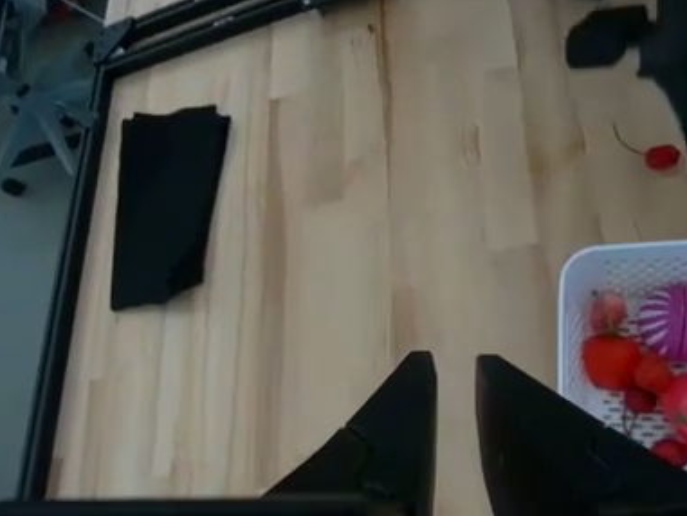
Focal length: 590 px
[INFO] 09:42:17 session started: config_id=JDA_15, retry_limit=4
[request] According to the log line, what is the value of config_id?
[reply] The value of config_id is JDA_15.
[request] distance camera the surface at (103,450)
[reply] Approximately 60.4 cm
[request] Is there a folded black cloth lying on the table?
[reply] Yes, there is.
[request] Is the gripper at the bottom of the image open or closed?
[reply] The gripper is open, as there is a gap between its two fingers.
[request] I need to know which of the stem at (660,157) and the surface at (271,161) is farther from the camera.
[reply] The surface at (271,161)
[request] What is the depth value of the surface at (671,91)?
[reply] Approximately 35.0 cm
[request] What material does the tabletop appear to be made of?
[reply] The tabletop appears to be made of wood.
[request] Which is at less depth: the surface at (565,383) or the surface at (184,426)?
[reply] The surface at (565,383)
